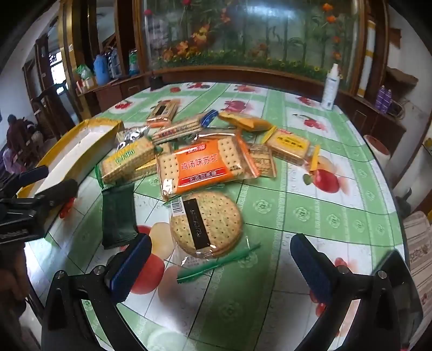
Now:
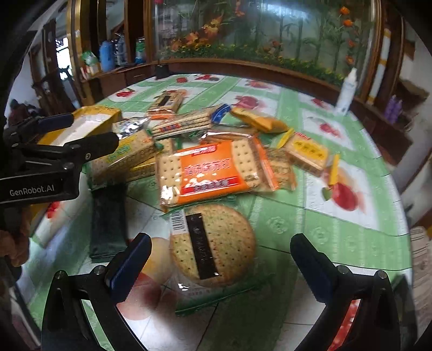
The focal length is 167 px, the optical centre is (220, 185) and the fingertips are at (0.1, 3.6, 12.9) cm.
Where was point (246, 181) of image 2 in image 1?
[231, 170]
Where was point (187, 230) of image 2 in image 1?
[184, 212]
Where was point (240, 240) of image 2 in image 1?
[228, 217]
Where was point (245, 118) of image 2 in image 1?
[231, 120]
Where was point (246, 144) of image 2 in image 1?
[230, 141]
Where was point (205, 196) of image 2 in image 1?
[198, 185]
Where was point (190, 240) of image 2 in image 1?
[187, 220]
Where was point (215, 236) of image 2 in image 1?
[208, 215]
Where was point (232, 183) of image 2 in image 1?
[219, 173]
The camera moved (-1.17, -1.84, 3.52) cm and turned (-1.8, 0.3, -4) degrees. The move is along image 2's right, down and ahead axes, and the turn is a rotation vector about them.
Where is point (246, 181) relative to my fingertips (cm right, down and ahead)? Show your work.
Same point in image 1: (231, 170)
Lens distortion: small
With the camera's turn undone = (231, 170) rotated by (1.8, -0.3, 4) degrees = (231, 165)
Disparity in y = 165 - 181 = -16 px
Pixels from centre = 165 - 185 = -20 px
Depth = (focal length * move down - pixels from centre * move ahead) / disparity = (167 * (-1.84) - (-20) * 3.52) / (-16) = (-307.28 - (-70.4)) / (-16) = -236.88 / (-16) = 14.8 cm
Right of the camera = (x - centre x) * depth / focal length = (246 - 220) * 14.8 / 167 = 2.3 cm
Down from the camera = (y - centre y) * depth / focal length = (181 - 185) * 14.8 / 167 = -0.4 cm
From the fingertips = (right, down, depth) - fingertips = (2.3, -0.4, 14.8) - (0.1, 3.6, 12.9) = (2.2, -4.0, 1.9) cm
Between the fingers? no
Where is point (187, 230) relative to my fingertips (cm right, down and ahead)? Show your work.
Same point in image 1: (184, 212)
Lens distortion: small
With the camera's turn undone = (184, 212) rotated by (1.8, -0.3, 4) degrees = (182, 204)
Disparity in y = 204 - 230 = -26 px
Pixels from centre = 204 - 185 = 19 px
Depth = (focal length * move down - pixels from centre * move ahead) / disparity = (167 * (-1.84) - 19 * 3.52) / (-26) = (-307.28 - 66.88) / (-26) = -374.16 / (-26) = 14.4 cm
Right of the camera: about -3.0 cm
Down from the camera: about 4.1 cm
From the fingertips = (right, down, depth) - fingertips = (-3.0, 4.1, 14.4) - (0.1, 3.6, 12.9) = (-3.1, 0.5, 1.5) cm
Between the fingers? maybe
